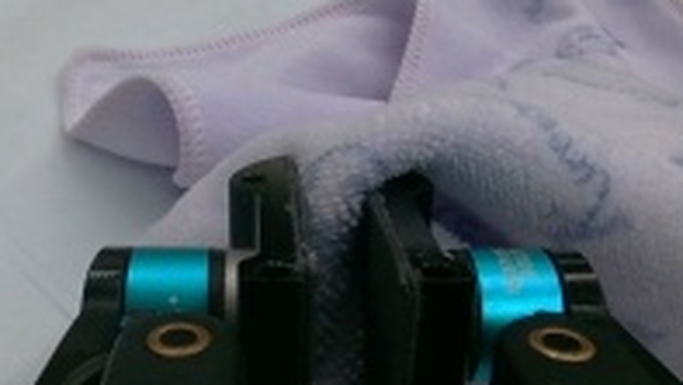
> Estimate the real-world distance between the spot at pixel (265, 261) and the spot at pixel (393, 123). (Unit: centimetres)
4.6
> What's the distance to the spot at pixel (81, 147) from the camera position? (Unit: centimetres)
22.5
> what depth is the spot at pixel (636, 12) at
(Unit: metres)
0.266
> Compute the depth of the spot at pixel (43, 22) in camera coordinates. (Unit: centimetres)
25.3
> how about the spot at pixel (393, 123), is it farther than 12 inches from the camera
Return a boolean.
False
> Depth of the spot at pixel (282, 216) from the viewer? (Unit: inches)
3.9
